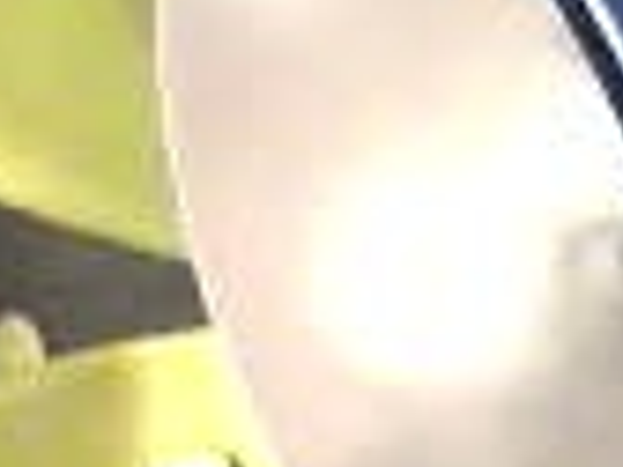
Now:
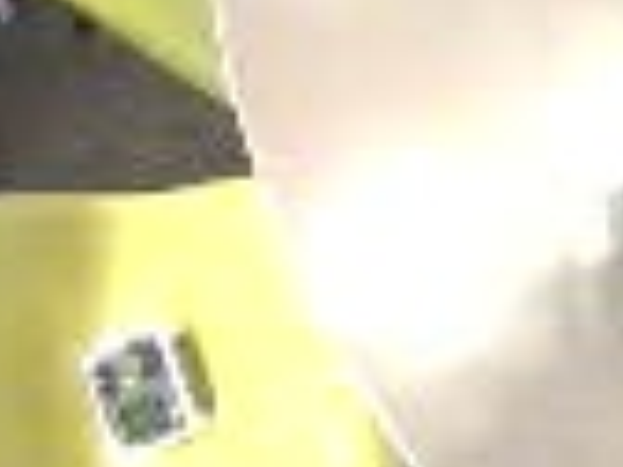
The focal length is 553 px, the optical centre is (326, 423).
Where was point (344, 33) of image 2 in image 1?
[351, 354]
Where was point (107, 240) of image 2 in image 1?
[144, 388]
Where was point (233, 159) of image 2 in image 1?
hidden
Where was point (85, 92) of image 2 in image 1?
hidden
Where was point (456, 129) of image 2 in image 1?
out of view
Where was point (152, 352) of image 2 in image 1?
out of view
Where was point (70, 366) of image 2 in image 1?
out of view
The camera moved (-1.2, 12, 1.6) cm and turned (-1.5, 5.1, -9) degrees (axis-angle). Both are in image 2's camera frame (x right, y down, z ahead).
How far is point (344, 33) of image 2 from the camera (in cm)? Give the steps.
Match in image 1: (351, 354)
Lens distortion: too large to triangulate
Depth by eye: about 18.6 cm
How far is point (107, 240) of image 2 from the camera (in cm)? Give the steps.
Match in image 1: (144, 388)
Lens distortion: too large to triangulate
Depth by eye: about 65.0 cm
